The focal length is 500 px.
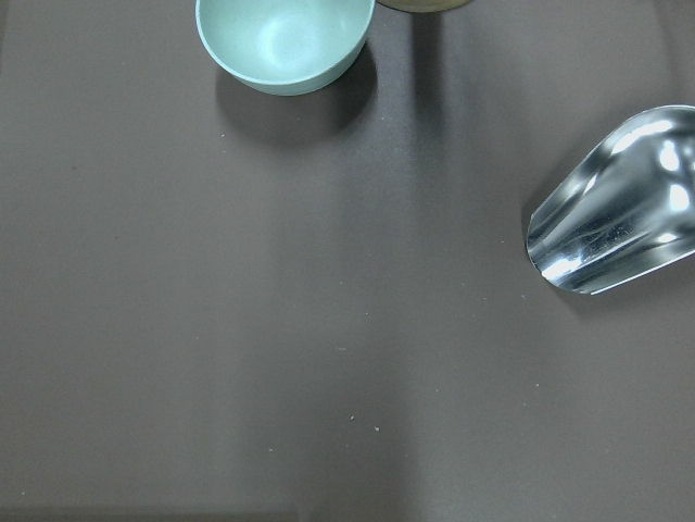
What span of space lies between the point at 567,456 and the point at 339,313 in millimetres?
186

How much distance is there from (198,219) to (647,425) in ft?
1.19

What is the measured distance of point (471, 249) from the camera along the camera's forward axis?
37.5 cm

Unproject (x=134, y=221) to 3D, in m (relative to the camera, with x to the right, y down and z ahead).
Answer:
(-0.176, -0.031, 0.411)

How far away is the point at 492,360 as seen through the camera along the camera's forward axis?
36.0 cm

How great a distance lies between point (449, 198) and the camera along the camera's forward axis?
38.4 cm

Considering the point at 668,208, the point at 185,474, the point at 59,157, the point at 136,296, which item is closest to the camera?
the point at 668,208

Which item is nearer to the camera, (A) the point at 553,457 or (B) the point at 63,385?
(A) the point at 553,457

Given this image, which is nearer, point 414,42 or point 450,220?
point 450,220

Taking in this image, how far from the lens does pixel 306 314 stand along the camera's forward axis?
38.1 cm

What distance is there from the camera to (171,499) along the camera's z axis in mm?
368

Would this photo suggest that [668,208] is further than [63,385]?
No

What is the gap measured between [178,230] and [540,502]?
0.33 metres

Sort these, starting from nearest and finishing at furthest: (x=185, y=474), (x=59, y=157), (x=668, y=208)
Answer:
(x=668, y=208) < (x=185, y=474) < (x=59, y=157)

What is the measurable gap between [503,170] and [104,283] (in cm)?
32.7

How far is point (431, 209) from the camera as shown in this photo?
15.12 inches

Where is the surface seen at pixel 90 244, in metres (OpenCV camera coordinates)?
(-0.212, -0.013, 0.412)

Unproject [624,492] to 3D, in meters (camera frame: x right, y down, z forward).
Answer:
(0.185, 0.156, 0.335)

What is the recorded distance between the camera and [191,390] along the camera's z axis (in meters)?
0.38

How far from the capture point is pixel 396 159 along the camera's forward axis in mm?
394

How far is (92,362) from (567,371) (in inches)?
14.05

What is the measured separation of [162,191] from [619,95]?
0.37 meters

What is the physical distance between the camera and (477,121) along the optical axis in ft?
1.29
